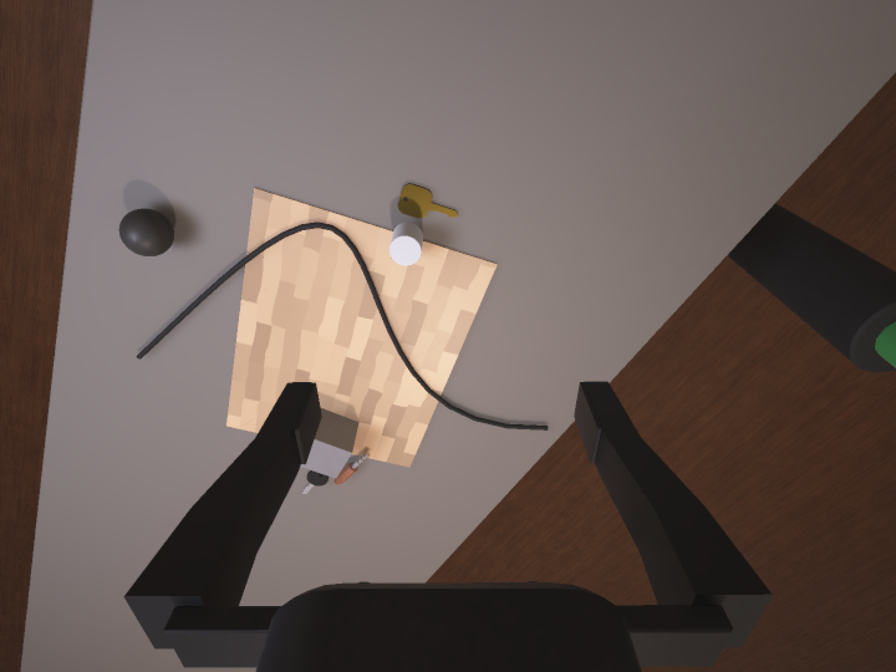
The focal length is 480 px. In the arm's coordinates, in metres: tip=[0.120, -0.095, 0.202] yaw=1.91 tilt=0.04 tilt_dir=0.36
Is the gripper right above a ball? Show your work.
Ball: at (146, 232)
Spot straight below the gripper: (447, 188)
Gap right in the image ≈ -0.243 m
Gap up in the image ≈ -0.025 m
Image right, in the arm's axes = (cos(yaw), sin(yaw)) = (cos(1.91), sin(1.91)) = (-0.333, 0.943)
Image up, in the arm's axes = (-sin(yaw), cos(yaw)) = (-0.943, -0.333)
Move = gap right × image right + gap up × image up = -0.243 × (-0.333, 0.943) + (-0.025) × (-0.943, -0.333) = (0.104, -0.221) m
Goal = tip + move = (0.120, -0.095) + (0.104, -0.221) = (0.224, -0.316) m
Distance to move = √(0.104² + (-0.221)²) = 0.244 m
Lined up (within 0.02 m)? 0.244 ≥ 0.02, so no
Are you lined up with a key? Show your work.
Key: at (420, 202)
Spot straight below the gripper: (447, 188)
Gap right in the image ≈ -0.023 m
Gap up in the image ≈ -0.012 m
Image right, in the arm's axes = (cos(yaw), sin(yaw)) = (cos(1.91), sin(1.91)) = (-0.333, 0.943)
Image up, in the arm's axes = (-sin(yaw), cos(yaw)) = (-0.943, -0.333)
Move = gap right × image right + gap up × image up = -0.023 × (-0.333, 0.943) + (-0.012) × (-0.943, -0.333) = (0.019, -0.018) m
Goal = tip + move = (0.120, -0.095) + (0.019, -0.018) = (0.139, -0.113) m
Distance to move = √(0.019² + (-0.018)²) = 0.026 m
Lined up (within 0.02 m)? 0.026 ≥ 0.02, so no
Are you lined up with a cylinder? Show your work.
Cylinder: at (406, 244)
Spot straight below the gripper: (447, 188)
Gap right in the image ≈ -0.033 m
Gap up in the image ≈ -0.037 m
Image right, in the arm's axes = (cos(yaw), sin(yaw)) = (cos(1.91), sin(1.91)) = (-0.333, 0.943)
Image up, in the arm's axes = (-sin(yaw), cos(yaw)) = (-0.943, -0.333)
Move = gap right × image right + gap up × image up = -0.033 × (-0.333, 0.943) + (-0.037) × (-0.943, -0.333) = (0.046, -0.019) m
Goal = tip + move = (0.120, -0.095) + (0.046, -0.019) = (0.166, -0.114) m
Distance to move = √(0.046² + (-0.019)²) = 0.050 m
Lined up (within 0.02 m)? 0.050 ≥ 0.02, so no
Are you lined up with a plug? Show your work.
Plug: at (350, 469)
Spot straight below the gripper: (447, 188)
Gap right in the image ≈ -0.117 m
Gap up in the image ≈ -0.333 m
Image right, in the arm's axes = (cos(yaw), sin(yaw)) = (cos(1.91), sin(1.91)) = (-0.333, 0.943)
Image up, in the arm's axes = (-sin(yaw), cos(yaw)) = (-0.943, -0.333)
Move = gap right × image right + gap up × image up = -0.117 × (-0.333, 0.943) + (-0.333) × (-0.943, -0.333) = (0.353, 0.001) m
Goal = tip + move = (0.120, -0.095) + (0.353, 0.001) = (0.473, -0.094) m
Distance to move = √(0.353² + 0.001²) = 0.353 m
Lined up (within 0.02 m)? 0.353 ≥ 0.02, so no
